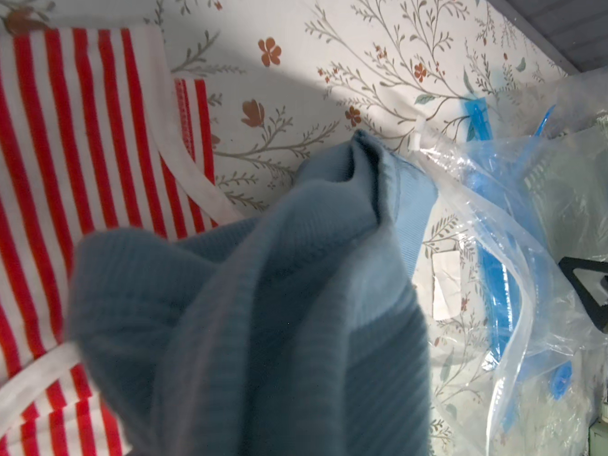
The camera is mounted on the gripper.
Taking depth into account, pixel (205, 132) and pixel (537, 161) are 35.6 centimetres apart.
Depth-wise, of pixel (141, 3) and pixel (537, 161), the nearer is pixel (141, 3).
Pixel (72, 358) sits 13.8 centimetres from the camera.
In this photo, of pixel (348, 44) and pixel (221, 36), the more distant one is pixel (348, 44).
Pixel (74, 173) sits 13.2 centimetres from the camera.
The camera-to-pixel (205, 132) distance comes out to 16.2 centimetres.
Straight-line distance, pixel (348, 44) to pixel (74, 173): 18.9 centimetres.
